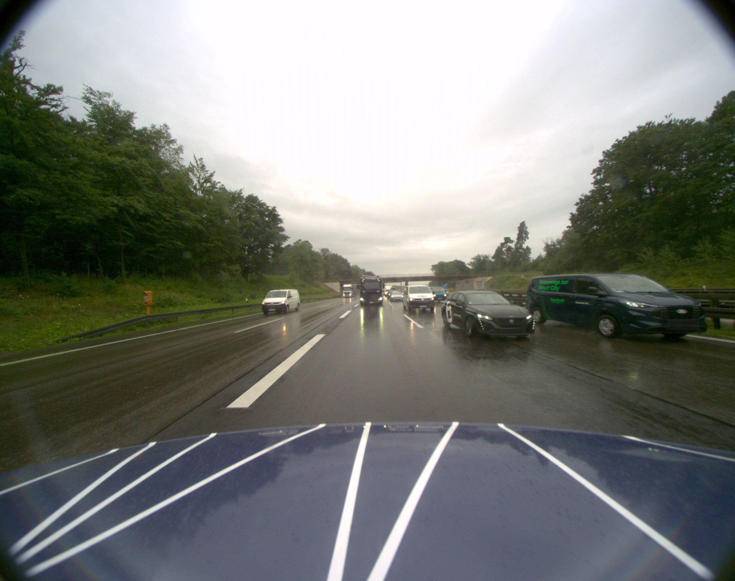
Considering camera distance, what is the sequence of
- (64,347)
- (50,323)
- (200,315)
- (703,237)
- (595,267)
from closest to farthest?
(64,347)
(50,323)
(200,315)
(703,237)
(595,267)

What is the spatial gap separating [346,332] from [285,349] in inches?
125

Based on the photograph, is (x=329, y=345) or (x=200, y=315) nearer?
(x=329, y=345)

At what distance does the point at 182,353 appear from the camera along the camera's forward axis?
25.6 feet

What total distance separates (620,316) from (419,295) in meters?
12.1

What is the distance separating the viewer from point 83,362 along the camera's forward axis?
7.06m

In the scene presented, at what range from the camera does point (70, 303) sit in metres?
14.0

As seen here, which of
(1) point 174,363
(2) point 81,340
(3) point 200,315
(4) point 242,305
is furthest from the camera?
(4) point 242,305

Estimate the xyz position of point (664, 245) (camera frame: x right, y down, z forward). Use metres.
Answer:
(44.15, -7.15, 38.60)

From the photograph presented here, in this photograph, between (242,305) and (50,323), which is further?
(242,305)

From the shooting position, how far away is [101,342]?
417 inches

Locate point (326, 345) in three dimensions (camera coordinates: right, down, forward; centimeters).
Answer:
(-135, 163, 812)

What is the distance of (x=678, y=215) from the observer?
41.5 metres

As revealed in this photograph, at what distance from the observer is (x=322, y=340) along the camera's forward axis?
9.07 meters

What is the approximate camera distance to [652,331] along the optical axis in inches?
283

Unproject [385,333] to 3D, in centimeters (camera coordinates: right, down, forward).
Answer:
(63, 153, 987)

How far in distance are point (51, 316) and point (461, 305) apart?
18.2m

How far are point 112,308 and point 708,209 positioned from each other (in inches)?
2539

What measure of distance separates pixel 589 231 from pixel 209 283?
3090 inches

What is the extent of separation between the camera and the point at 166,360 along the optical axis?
22.7 feet

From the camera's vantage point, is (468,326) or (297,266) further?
(297,266)

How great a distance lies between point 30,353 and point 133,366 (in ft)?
19.9

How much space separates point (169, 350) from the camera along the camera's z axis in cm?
824
